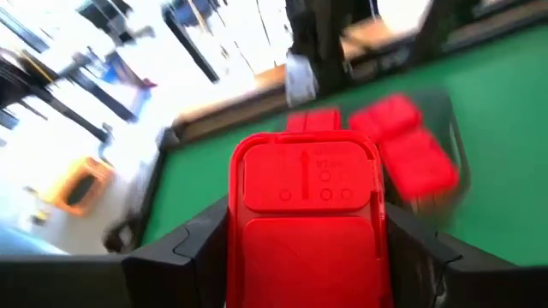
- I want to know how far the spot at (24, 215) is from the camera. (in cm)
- 243 cm.
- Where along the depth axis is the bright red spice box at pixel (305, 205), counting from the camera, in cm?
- 8 cm.
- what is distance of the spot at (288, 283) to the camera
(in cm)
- 7 cm.
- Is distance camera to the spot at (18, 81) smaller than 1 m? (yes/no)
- No.
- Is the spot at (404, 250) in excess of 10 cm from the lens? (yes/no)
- No.
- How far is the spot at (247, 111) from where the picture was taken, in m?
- 0.51 m.
